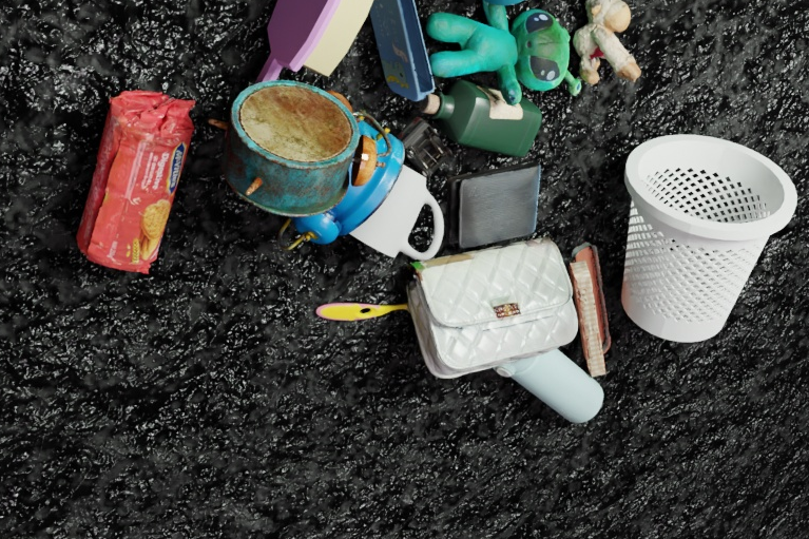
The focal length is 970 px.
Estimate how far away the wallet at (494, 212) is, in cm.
112.1
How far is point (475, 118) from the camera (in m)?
1.002
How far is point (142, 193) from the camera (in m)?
0.853
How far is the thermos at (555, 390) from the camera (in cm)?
124.4
